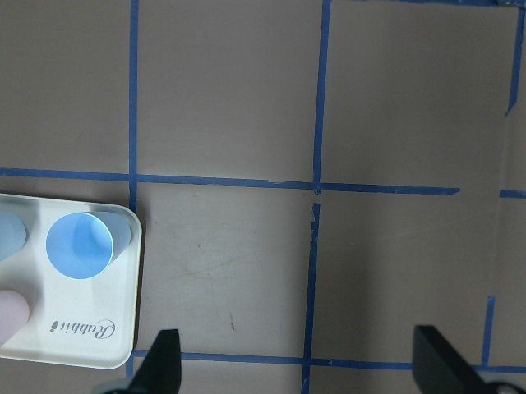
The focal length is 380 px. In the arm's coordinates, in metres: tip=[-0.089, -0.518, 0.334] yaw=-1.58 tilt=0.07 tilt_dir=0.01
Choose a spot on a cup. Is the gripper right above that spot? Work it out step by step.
Cup: pixel (85, 241)
Going straight down, the gripper lands at: (277, 229)
Error right in the image ≈ -0.245 m
Error up in the image ≈ -0.007 m
Image right, in the arm's axes = (cos(yaw), sin(yaw)) = (cos(-1.58), sin(-1.58)) = (-0.009, -1.000)
Image up, in the arm's axes = (-sin(yaw), cos(yaw)) = (1.000, -0.009)
Move = error right × image right + error up × image up = -0.245 × (-0.009, -1.000) + (-0.007) × (1.000, -0.009) = (-0.005, 0.245) m
Goal = tip + move = (-0.089, -0.518) + (-0.005, 0.245) = (-0.094, -0.273) m
Distance to move = √((-0.005)² + 0.245²) = 0.245 m
Lined up (within 0.02 m)? 0.245 ≥ 0.02, so no
